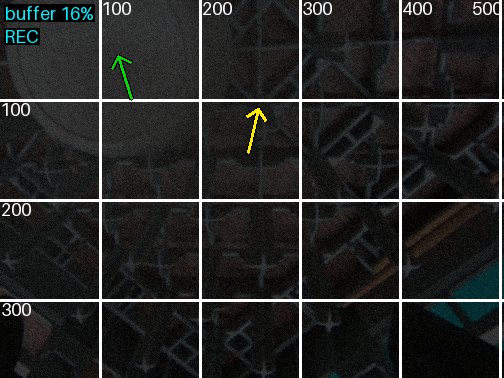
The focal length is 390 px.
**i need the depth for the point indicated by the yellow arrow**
0.249 metres

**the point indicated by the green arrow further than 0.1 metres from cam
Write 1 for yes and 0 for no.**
1

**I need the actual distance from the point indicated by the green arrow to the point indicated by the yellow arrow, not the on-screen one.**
0.103 metres

